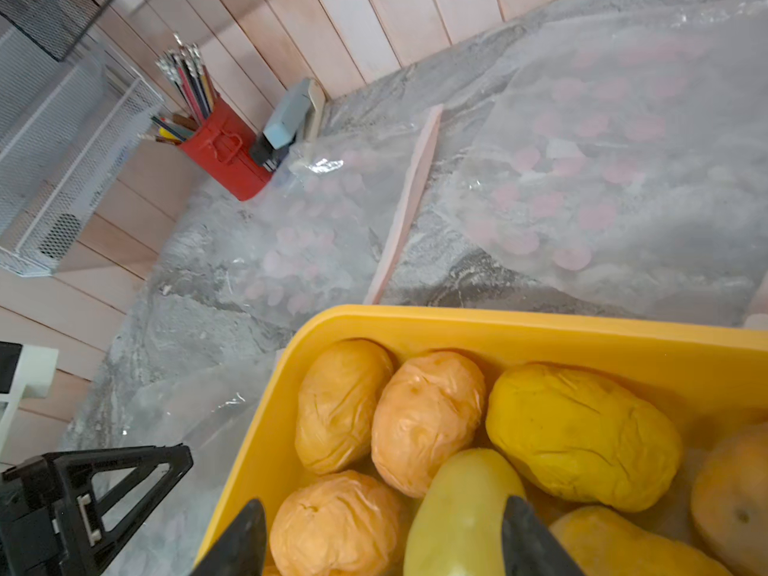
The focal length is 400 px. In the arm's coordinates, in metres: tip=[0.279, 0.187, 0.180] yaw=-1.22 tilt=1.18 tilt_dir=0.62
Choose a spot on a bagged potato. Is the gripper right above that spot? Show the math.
Bagged potato: pixel (431, 405)
Where the gripper would land: (559, 570)
Offset right in the picture ≈ -0.041 m
Offset up in the picture ≈ 0.074 m
Picture right, in the arm's axes = (cos(yaw), sin(yaw)) = (cos(-1.22), sin(-1.22)) = (0.344, -0.939)
Picture up, in the arm's axes = (-sin(yaw), cos(yaw)) = (0.939, 0.344)
Move = offset right × picture right + offset up × picture up = -0.041 × (0.344, -0.939) + 0.074 × (0.939, 0.344) = (0.055, 0.064) m
New position = tip + move = (0.279, 0.187) + (0.055, 0.064) = (0.334, 0.251) m
Length of the move = √(0.055² + 0.064²) = 0.084 m
Lined up (within 0.02 m)? 0.084 ≥ 0.02, so no
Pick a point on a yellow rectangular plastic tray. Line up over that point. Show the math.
Yellow rectangular plastic tray: pixel (719, 377)
Where the gripper would land: (559, 570)
Offset right in the picture ≈ 0.092 m
Offset up in the picture ≈ 0.059 m
Picture right, in the arm's axes = (cos(yaw), sin(yaw)) = (cos(-1.22), sin(-1.22)) = (0.344, -0.939)
Picture up, in the arm's axes = (-sin(yaw), cos(yaw)) = (0.939, 0.344)
Move = offset right × picture right + offset up × picture up = 0.092 × (0.344, -0.939) + 0.059 × (0.939, 0.344) = (0.087, -0.066) m
New position = tip + move = (0.279, 0.187) + (0.087, -0.066) = (0.366, 0.121) m
Length of the move = √(0.087² + (-0.066)²) = 0.109 m
Already lined up (within 0.02 m)? 0.109 ≥ 0.02, so no
